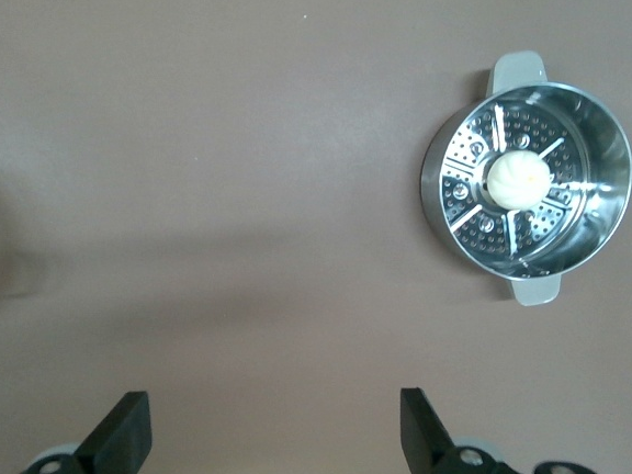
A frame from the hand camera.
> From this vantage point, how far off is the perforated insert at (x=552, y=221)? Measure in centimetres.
59.2 centimetres.
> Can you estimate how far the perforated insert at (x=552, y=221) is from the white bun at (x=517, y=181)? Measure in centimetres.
10.4 centimetres.
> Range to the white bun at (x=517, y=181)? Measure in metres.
0.538 metres.
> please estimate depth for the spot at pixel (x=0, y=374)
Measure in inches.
23.0 inches.
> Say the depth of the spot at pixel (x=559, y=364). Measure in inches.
24.6 inches.
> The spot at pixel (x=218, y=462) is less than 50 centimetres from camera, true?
Nope.
